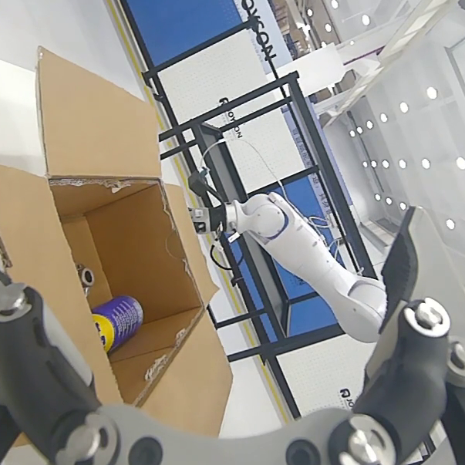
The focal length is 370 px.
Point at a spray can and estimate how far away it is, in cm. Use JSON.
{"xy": [119, 318], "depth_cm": 53.0}
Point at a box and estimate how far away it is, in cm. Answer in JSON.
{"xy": [126, 213], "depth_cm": 63.9}
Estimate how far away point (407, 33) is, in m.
4.87
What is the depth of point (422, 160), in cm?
607.2
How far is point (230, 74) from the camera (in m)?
3.30
